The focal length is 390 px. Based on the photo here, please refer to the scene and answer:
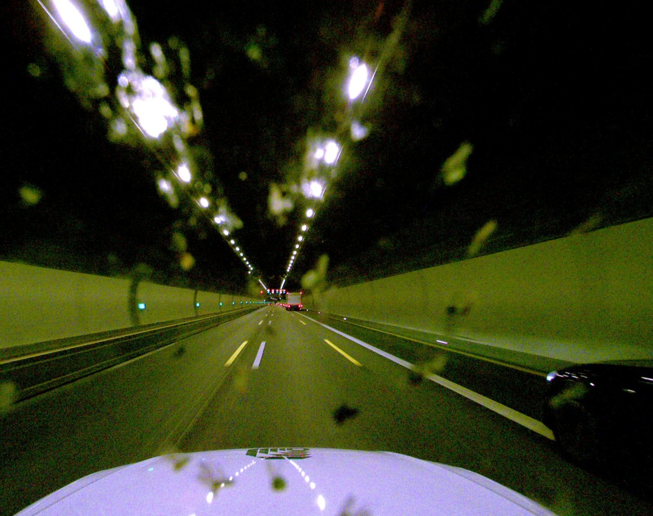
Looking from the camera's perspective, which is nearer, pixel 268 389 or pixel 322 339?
pixel 268 389

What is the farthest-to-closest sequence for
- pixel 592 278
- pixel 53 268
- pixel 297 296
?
pixel 297 296
pixel 53 268
pixel 592 278

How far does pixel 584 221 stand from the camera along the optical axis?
9.72 meters

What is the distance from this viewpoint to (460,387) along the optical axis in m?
7.00

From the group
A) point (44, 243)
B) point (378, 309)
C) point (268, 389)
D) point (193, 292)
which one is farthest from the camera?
point (193, 292)

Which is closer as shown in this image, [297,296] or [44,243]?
[44,243]

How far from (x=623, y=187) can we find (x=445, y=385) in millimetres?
5178

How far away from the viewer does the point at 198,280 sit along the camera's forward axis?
4277cm

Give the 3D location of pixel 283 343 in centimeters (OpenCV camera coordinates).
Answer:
(-165, 311, 1403)

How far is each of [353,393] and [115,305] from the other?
19805 millimetres

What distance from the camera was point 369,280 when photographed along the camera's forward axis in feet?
97.9

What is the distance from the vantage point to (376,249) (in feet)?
78.9

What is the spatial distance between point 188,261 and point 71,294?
681 inches

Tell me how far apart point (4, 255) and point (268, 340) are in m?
9.79

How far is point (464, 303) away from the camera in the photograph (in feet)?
51.6

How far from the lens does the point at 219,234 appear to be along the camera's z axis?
32651mm

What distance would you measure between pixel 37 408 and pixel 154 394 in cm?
169

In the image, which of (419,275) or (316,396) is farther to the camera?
(419,275)

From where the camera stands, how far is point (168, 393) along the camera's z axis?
6041mm

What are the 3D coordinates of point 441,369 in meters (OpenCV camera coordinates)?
(2.50, 2.48, 8.94)

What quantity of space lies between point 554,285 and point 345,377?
6.59 m

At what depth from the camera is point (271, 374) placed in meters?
7.90

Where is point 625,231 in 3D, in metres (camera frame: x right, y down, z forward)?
(5.89, -0.47, 8.86)
